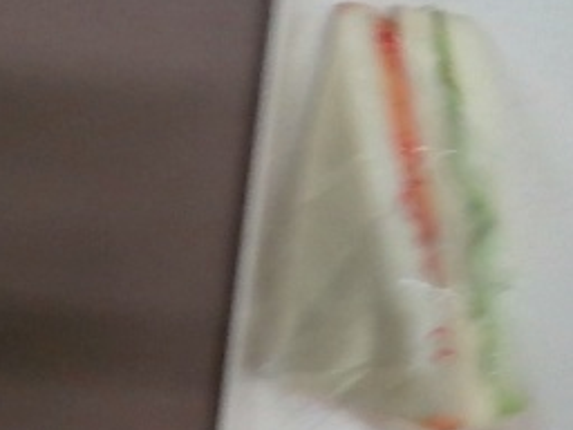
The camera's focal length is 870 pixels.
Input: Tell me if the spot at (562, 72) is beyond 600 mm from the camera.
Output: no
Input: What's the z-distance of the spot at (251, 41) from the camera (mm)? A rough figure will do. Digits only.
Output: 320
Input: Give the depth of the spot at (119, 267) relative to the camera. Give it in mm. A rough figure will do. Digits only.
Output: 338
